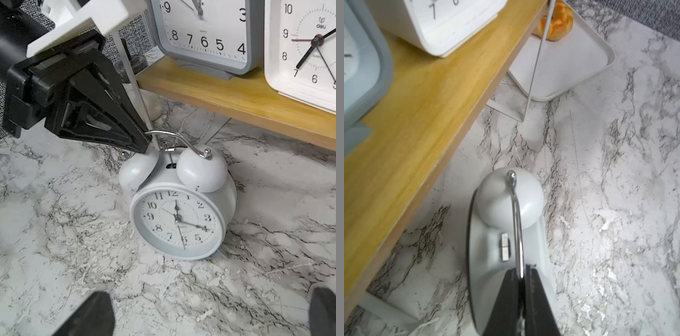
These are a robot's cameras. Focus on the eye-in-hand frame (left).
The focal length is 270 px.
Operator: Estimate the distance that separates the white twin-bell alarm clock at (179,220) and the small white square clock at (325,36).
Robot: 8.1in
Operator: Find the depth of the small white square clock at (325,36).
Robot: 6.9in
Operator: If I drew a straight line from the surface at (297,335) to the grey-blue clock at (201,7), how long would it be?
Robot: 12.2in
Operator: Report the depth value at the surface at (297,335).
Robot: 9.8in
Operator: Tell me how far into the scene the white twin-bell alarm clock at (179,220) sits, measured from the camera.
Robot: 11.5in
